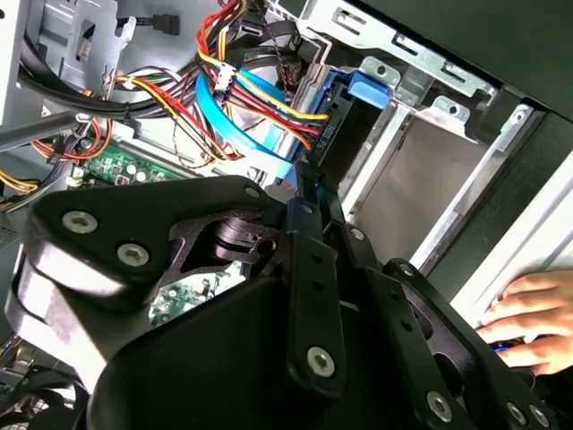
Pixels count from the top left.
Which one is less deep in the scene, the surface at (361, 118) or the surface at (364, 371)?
the surface at (364, 371)
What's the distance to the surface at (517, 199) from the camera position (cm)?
15.1 cm
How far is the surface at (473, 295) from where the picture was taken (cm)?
38.4 cm
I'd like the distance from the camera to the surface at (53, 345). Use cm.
7.6 cm
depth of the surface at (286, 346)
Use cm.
6.5 cm
